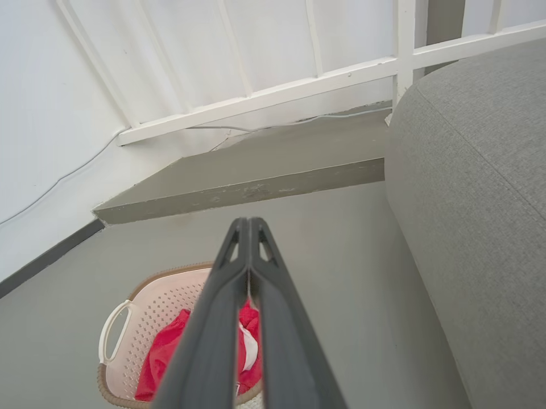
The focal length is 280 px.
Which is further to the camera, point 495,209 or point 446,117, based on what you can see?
point 446,117

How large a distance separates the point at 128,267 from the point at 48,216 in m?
0.343

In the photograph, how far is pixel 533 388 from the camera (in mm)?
205

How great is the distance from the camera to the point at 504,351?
0.774ft

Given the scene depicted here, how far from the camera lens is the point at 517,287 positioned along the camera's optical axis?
227 mm

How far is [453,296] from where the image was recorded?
1.046 feet

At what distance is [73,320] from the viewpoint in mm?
638

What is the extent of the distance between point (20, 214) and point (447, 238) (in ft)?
3.391

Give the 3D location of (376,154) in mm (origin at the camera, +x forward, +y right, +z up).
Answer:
(728, 259, 126)

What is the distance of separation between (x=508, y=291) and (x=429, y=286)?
0.166 metres

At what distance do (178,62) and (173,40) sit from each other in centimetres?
6.8

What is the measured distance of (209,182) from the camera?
2.733 feet

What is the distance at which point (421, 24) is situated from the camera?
2.836ft

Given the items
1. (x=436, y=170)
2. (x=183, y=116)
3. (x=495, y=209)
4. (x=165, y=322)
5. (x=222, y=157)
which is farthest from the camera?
(x=222, y=157)

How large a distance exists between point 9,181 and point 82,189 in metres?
0.192

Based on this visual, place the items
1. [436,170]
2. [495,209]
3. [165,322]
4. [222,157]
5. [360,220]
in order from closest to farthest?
[495,209], [436,170], [165,322], [360,220], [222,157]

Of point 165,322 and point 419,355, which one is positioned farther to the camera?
point 165,322

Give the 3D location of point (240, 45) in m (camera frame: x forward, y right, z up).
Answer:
(0.892, -0.102, 0.523)

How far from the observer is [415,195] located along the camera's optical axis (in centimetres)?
39.9

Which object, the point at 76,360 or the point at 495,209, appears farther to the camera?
the point at 76,360

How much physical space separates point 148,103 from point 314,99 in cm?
56.1

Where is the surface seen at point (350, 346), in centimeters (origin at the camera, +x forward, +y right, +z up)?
(46.5, 12.6, -23.1)

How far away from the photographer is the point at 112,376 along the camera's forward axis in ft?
1.282
